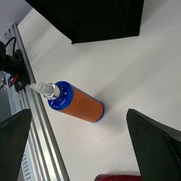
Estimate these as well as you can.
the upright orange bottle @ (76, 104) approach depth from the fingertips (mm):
100
